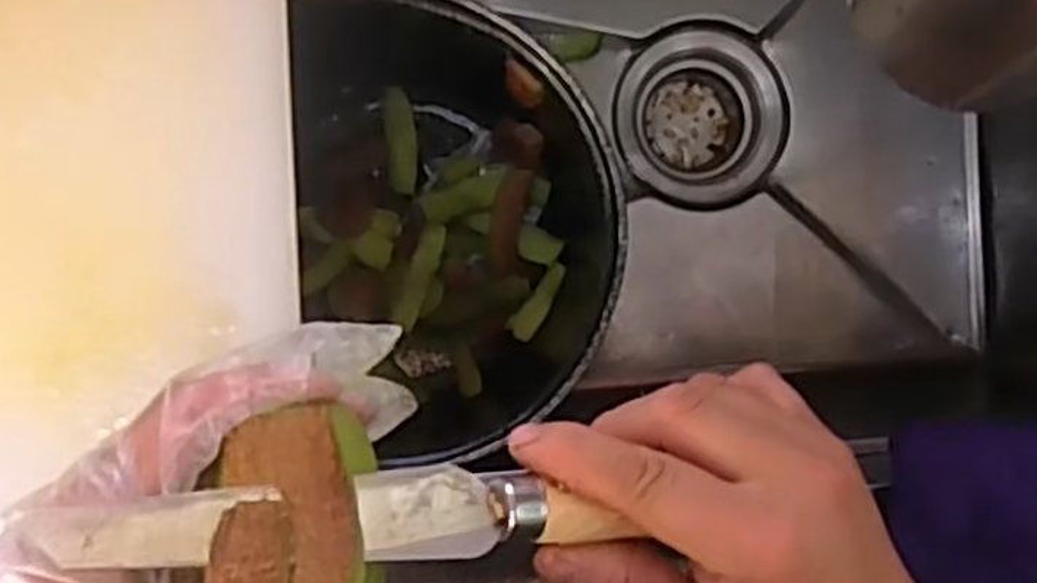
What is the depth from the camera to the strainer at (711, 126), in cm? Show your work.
Opposite edges: (700, 21), (700, 209)
Real size parallel to the image plane: about 12.8 cm
Size in pixels = 209 - 21 = 188 px
Focal length: about 1020 px
Depth = focal length * real size / size in pixels = 1020 * 12.8 / 188 = 69.4 cm
